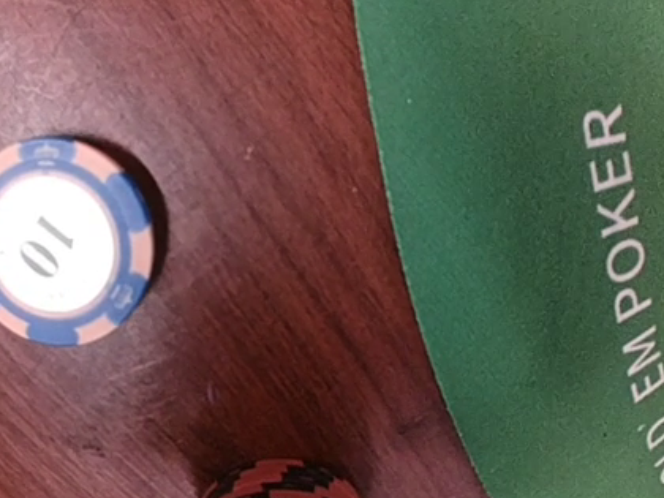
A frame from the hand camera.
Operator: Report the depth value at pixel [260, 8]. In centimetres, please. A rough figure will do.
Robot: 9
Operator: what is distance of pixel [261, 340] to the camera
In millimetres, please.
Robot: 103
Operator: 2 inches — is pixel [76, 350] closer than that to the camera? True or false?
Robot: False
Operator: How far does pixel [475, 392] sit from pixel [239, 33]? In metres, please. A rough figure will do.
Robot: 0.08
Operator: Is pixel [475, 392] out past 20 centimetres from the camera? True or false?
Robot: False
